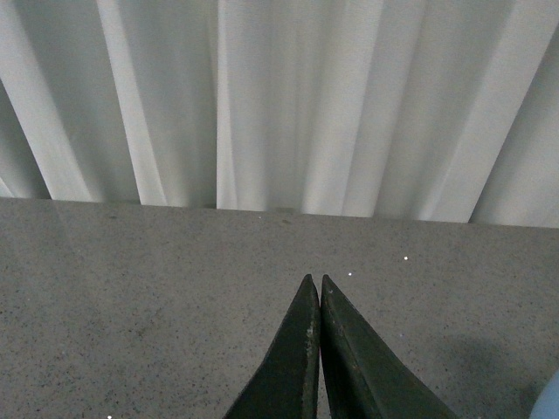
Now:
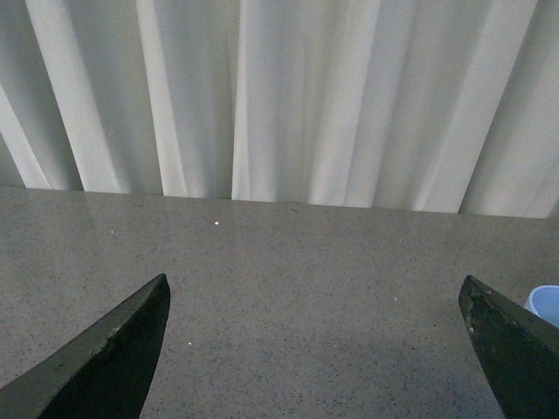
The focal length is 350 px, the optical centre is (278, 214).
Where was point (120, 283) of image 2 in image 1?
[82, 318]
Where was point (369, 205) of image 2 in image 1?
[370, 214]
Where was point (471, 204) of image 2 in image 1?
[483, 212]
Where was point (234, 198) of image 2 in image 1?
[219, 207]
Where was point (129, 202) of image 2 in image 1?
[101, 213]
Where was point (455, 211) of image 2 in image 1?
[466, 221]
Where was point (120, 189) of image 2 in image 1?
[92, 198]
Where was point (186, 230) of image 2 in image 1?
[163, 248]
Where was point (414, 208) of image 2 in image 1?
[420, 217]
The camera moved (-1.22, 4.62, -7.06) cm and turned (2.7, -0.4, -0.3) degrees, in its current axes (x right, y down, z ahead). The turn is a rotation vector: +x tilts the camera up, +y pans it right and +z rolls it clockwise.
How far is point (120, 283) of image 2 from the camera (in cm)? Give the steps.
Same point in image 1: (82, 318)
Lens distortion: small
Without the rotation = (82, 318) rotated by (-2.7, 0.4, 0.3) degrees = (82, 335)
Disparity in y = 335 - 283 = 52 px
Pixels from centre = 335 - 214 = 121 px
Depth = (focal length * move down - pixels from centre * move ahead) / disparity = (350 * 4.62 - 121 * (-7.06)) / 52 = (1617 - (-854.26)) / 52 = 2471.26 / 52 = 47.5 cm
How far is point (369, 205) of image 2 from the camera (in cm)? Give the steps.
Same point in image 1: (370, 214)
Lens distortion: small
Without the rotation = (370, 214) rotated by (-2.7, 0.4, 0.3) degrees = (373, 231)
Disparity in y = 231 - 205 = 26 px
Pixels from centre = 231 - 214 = 17 px
Depth = (focal length * move down - pixels from centre * move ahead) / disparity = (350 * 4.62 - 17 * (-7.06)) / 26 = (1617 - (-120.02)) / 26 = 1737.02 / 26 = 66.8 cm
